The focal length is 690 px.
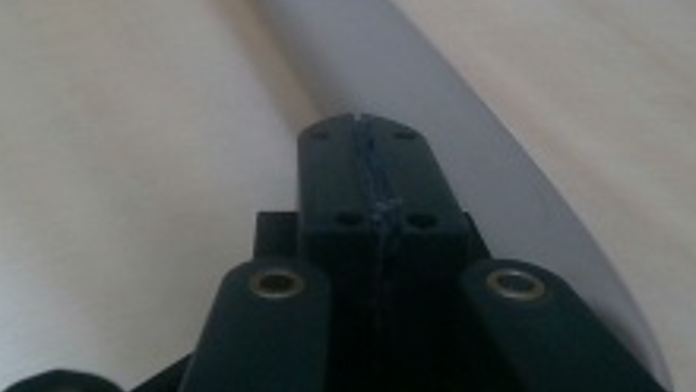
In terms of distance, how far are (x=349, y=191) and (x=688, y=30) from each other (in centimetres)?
9.7

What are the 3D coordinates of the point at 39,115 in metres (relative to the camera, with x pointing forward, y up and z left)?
(0.118, 0.014, 0.055)

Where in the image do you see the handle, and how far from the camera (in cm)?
(330,4), 13.3 cm

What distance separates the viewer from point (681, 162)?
0.128 meters

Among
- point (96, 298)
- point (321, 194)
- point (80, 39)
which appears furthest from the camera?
point (80, 39)

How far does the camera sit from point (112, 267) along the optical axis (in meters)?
0.108

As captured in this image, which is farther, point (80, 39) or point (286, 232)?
point (80, 39)

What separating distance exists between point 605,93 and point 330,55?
54mm

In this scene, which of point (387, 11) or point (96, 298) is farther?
point (387, 11)

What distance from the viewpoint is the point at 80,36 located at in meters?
0.126

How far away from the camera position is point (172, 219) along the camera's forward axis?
11.2 cm

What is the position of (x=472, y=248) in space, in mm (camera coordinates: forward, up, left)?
(82, -6, -14)

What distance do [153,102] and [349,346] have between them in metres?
0.065

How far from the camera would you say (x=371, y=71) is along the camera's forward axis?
0.110 m

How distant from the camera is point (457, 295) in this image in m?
0.076

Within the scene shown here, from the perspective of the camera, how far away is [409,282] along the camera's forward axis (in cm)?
7.7

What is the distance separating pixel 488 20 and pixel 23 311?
101 millimetres

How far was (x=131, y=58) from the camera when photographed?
12.5 cm
